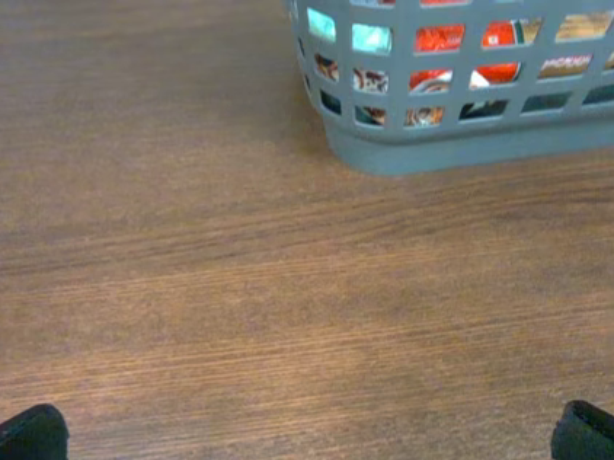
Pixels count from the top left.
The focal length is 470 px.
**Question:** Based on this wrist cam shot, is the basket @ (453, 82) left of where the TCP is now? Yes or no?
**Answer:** No.

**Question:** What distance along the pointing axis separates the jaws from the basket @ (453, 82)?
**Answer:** 18.1 cm.

